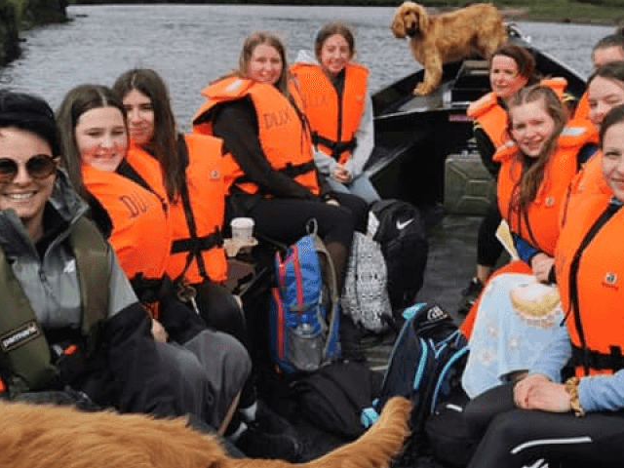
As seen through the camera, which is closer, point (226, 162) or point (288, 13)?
point (226, 162)

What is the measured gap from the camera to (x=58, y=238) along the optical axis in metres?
2.79

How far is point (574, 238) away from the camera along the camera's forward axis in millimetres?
3258

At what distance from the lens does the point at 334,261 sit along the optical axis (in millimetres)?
5278

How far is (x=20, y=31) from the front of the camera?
3634 centimetres

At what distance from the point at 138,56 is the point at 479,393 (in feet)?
90.6

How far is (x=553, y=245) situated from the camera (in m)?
4.69

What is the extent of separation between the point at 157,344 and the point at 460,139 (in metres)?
6.42

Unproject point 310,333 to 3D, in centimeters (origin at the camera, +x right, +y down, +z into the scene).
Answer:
(-1, 52, 471)

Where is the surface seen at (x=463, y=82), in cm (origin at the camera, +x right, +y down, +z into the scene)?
(199, -199, 1146)

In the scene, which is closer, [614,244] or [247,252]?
[614,244]

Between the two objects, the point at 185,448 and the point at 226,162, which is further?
the point at 226,162

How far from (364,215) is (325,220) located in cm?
73

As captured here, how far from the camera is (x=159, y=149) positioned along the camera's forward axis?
4113 mm

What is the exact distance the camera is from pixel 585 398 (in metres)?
2.95

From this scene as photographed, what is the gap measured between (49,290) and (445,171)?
6191mm

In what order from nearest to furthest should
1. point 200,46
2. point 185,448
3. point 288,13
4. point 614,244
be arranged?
1. point 185,448
2. point 614,244
3. point 200,46
4. point 288,13

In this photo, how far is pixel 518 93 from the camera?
4.77 meters

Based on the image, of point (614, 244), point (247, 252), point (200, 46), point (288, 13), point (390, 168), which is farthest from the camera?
point (288, 13)

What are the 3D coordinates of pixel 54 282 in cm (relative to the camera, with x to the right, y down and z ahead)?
(-80, 15, 282)

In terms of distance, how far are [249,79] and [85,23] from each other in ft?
134

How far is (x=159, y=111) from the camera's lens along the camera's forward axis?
411cm

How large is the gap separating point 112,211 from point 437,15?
29.6ft
